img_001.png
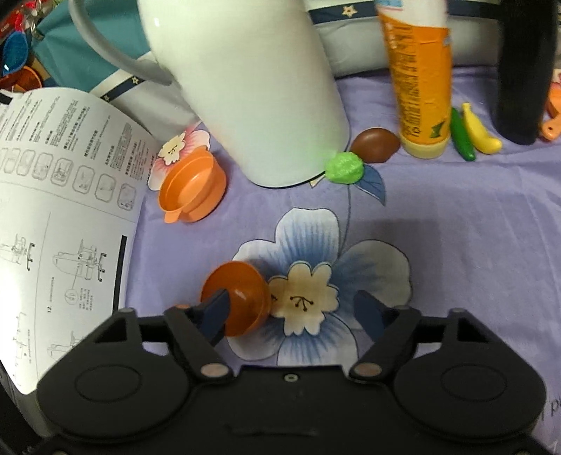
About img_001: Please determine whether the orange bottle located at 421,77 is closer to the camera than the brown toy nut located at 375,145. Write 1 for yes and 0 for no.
1

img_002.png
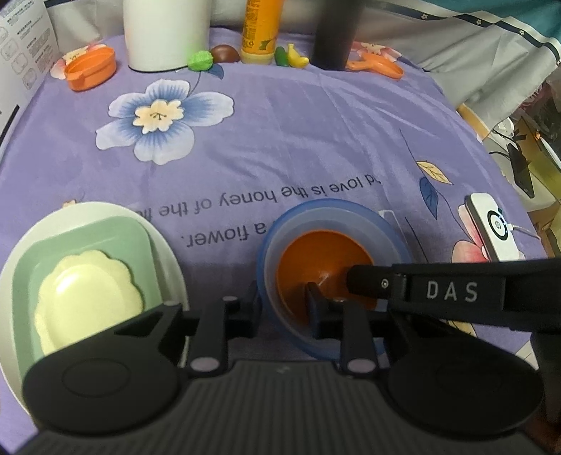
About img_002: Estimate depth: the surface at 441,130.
Roughly 35.9 cm.

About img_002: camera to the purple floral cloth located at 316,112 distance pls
It's roughly 31.5 cm from the lens.

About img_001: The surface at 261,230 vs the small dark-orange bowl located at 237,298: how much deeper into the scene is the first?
It's 4.2 cm deeper.

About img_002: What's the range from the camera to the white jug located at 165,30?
It's 27.3 cm away.

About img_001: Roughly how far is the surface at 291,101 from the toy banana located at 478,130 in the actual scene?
Close to 19.2 cm.

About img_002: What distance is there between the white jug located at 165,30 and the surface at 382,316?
Just about 41.5 cm.

